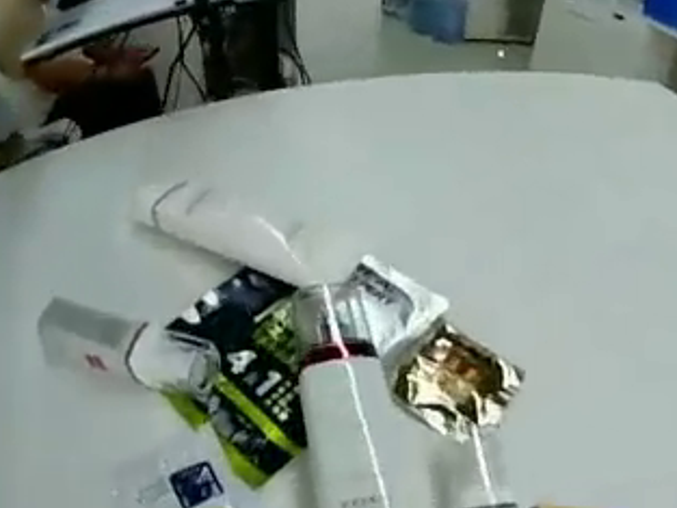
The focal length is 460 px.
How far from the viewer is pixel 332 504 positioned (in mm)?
154

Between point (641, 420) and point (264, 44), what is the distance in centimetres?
69.3

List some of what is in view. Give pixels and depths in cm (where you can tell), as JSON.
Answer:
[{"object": "small clear bottle", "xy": [117, 344]}, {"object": "tall white bottle", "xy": [366, 489], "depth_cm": 15.6}, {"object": "white tube", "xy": [226, 230], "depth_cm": 29.3}]

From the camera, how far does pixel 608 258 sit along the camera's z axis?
312 millimetres

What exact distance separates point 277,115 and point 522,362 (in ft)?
1.18

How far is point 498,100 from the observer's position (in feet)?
1.74

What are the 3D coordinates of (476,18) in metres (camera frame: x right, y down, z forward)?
(1.036, -1.917, 3.159)

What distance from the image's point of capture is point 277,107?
1.621 feet

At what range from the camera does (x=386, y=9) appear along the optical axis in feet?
12.78

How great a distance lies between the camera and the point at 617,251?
31.9cm

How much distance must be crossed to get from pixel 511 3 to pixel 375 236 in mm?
3725

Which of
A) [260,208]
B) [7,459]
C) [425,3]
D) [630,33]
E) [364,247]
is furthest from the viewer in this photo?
[425,3]

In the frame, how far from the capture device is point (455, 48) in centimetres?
307.0

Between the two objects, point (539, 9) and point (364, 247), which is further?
point (539, 9)

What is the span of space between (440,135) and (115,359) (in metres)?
0.36

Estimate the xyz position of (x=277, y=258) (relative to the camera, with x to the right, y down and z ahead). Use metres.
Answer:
(-0.037, 0.002, 0.279)

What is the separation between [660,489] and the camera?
174 mm

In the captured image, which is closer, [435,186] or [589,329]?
[589,329]
